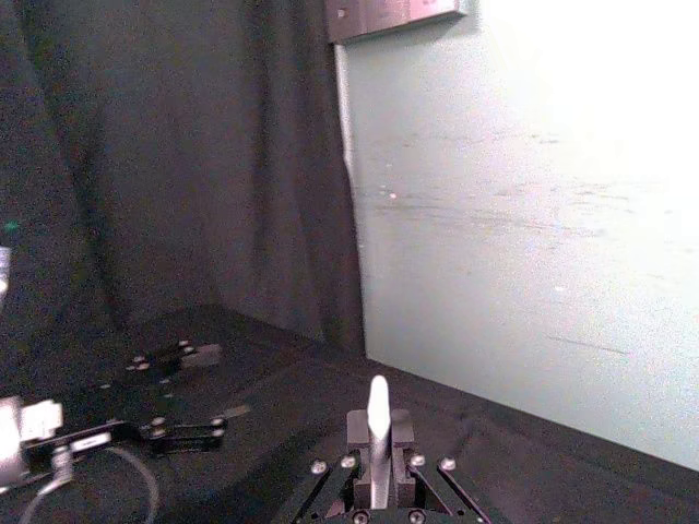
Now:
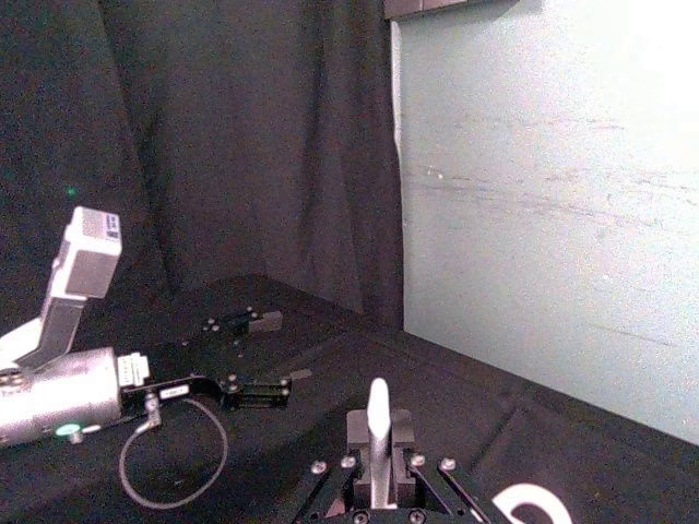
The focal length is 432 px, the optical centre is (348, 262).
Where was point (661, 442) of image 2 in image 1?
[619, 456]
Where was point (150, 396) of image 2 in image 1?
[60, 450]
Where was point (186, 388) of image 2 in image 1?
[105, 436]
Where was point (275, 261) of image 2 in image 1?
[228, 289]
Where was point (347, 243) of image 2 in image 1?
[303, 267]
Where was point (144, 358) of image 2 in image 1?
[57, 406]
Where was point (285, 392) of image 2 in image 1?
[218, 432]
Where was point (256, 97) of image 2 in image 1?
[200, 122]
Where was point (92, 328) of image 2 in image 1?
[23, 372]
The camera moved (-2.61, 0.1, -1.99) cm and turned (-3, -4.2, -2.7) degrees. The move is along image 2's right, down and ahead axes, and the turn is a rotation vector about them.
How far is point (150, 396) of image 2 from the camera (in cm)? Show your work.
In image 1: (60, 450)
Lens distortion: small
With the camera's turn undone = (60, 450) rotated by (3, 4.2, 2.7) degrees = (101, 404)
Disparity in x = 101 - 150 = -49 px
Pixels from centre = 101 - 348 = -247 px
Depth = (focal length * move right - pixels from centre * move ahead) / disparity = (432 * (-2.61) - (-247) * (-1.99)) / (-49) = (-1127.52 - 491.53) / (-49) = -1619.05 / (-49) = 33.0 cm
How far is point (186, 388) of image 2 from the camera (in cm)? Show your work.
In image 1: (105, 436)
Lens distortion: small
With the camera's turn undone = (105, 436) rotated by (3, 4.2, 2.7) degrees = (142, 394)
Disparity in x = 142 - 186 = -44 px
Pixels from centre = 142 - 348 = -206 px
Depth = (focal length * move right - pixels from centre * move ahead) / disparity = (432 * (-2.61) - (-206) * (-1.99)) / (-44) = (-1127.52 - 409.94) / (-44) = -1537.46 / (-44) = 34.9 cm
